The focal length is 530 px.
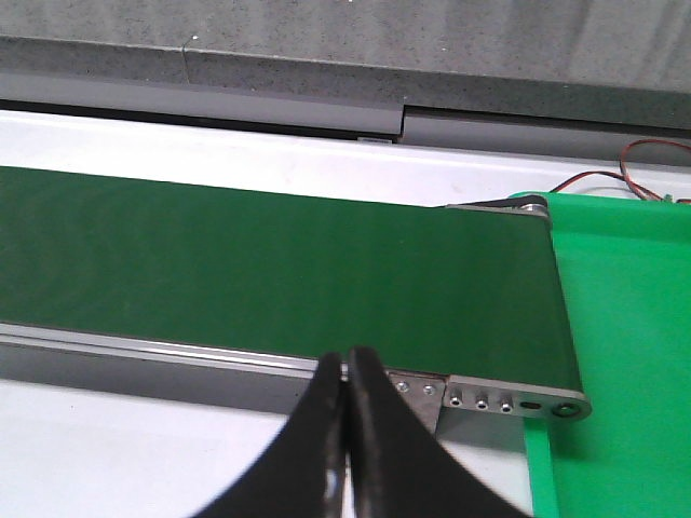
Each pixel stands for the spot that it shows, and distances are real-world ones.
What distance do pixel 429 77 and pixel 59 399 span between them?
0.41m

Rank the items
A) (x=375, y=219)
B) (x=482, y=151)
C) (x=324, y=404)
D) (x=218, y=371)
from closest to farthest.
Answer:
(x=324, y=404) < (x=218, y=371) < (x=375, y=219) < (x=482, y=151)

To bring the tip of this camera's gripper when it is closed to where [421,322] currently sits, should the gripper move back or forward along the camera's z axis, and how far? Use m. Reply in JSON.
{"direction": "forward", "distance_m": 0.217}

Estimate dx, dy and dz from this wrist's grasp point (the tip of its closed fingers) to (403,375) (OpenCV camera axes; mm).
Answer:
(33, 43, 193)

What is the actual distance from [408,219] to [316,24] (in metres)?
0.30

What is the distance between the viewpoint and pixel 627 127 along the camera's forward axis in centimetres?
54.7

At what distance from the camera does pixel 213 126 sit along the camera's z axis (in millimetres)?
609

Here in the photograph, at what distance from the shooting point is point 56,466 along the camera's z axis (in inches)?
13.26

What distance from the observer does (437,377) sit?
308 mm

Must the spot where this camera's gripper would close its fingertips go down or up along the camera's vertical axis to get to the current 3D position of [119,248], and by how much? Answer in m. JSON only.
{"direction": "up", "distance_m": 0.030}

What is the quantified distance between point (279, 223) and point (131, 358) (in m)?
0.14

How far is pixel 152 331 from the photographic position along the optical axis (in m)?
0.33

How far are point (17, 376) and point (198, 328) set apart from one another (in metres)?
0.15

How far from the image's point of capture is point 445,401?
0.31m

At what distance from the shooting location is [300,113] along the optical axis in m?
0.58

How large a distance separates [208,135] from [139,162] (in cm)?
8.1

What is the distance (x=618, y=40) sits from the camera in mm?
567

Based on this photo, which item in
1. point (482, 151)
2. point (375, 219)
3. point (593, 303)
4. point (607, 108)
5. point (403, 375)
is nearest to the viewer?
point (403, 375)

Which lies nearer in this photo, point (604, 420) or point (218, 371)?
point (218, 371)

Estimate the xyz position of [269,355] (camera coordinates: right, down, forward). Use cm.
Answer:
(-4.3, 6.5, 31.7)

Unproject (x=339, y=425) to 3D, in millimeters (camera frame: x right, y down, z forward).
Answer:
(0, 28, 84)

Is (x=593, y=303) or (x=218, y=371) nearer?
(x=218, y=371)

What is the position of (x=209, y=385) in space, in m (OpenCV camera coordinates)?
(-0.087, 0.092, 0.351)

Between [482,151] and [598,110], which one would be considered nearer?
[598,110]

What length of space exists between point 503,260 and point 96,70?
1.492 feet

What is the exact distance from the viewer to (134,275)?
1.168 feet

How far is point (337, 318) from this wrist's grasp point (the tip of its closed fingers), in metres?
0.22
